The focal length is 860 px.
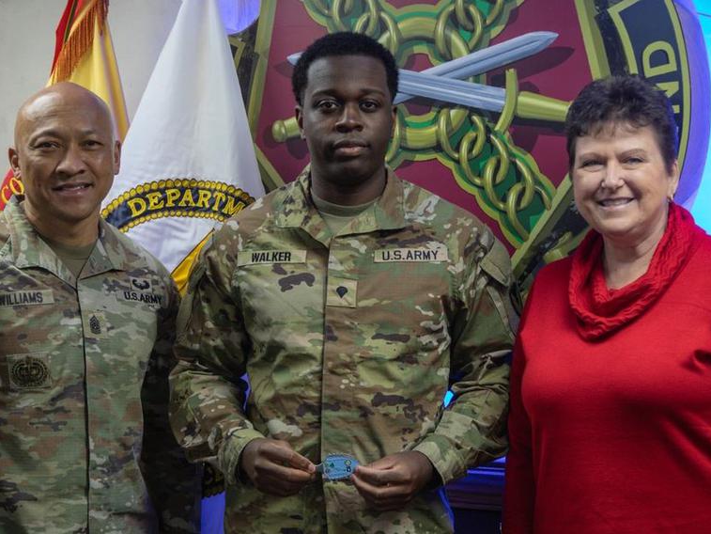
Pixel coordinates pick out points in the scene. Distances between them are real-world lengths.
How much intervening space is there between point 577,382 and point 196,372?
2.66ft

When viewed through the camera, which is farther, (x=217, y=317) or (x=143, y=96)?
(x=143, y=96)

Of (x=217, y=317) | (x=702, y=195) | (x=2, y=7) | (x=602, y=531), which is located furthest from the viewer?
(x=2, y=7)

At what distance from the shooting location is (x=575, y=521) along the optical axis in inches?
61.7

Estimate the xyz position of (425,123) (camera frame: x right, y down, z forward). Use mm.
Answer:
(192, -396, 2388)

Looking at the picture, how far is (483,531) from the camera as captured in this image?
2.29m

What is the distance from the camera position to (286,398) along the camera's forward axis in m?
1.75

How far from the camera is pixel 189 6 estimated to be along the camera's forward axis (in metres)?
2.39

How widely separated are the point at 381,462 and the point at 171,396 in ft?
1.76

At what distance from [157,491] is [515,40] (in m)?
1.47

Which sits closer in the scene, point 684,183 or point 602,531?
point 602,531

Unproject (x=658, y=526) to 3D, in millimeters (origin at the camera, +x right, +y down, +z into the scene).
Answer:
(521, 444, 1486)

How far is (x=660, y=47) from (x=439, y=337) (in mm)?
1029

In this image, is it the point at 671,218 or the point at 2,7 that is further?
the point at 2,7

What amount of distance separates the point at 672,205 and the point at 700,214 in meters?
0.64

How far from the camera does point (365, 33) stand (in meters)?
2.39

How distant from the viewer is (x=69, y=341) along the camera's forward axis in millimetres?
1784

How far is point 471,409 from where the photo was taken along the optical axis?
175cm

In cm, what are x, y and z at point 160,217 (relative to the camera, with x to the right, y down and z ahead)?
(-53, -13, 236)

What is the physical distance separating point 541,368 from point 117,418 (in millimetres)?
886

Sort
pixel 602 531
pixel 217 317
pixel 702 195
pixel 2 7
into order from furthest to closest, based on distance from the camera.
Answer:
pixel 2 7
pixel 702 195
pixel 217 317
pixel 602 531

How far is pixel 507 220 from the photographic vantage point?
2350 mm

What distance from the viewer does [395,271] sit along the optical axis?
1778 mm
